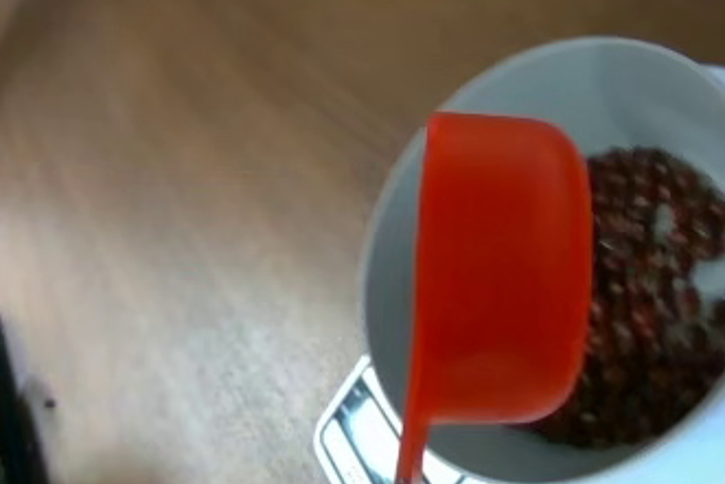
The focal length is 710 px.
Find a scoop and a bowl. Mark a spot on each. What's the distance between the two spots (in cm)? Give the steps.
Scoop: at (504, 187), depth ~ 10.7 cm
Bowl: at (612, 88), depth ~ 20.1 cm
Offset across the image ~ 5.8 cm
Depth offset = 20.1 - 10.7 = 9.4 cm
Distance = sqrt(offset across the image**2 + depth offset**2) = sqrt(5.8**2 + 9.4**2) = 11.0 cm
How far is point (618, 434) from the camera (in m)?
0.20
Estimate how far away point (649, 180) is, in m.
0.21
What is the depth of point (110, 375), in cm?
47.3
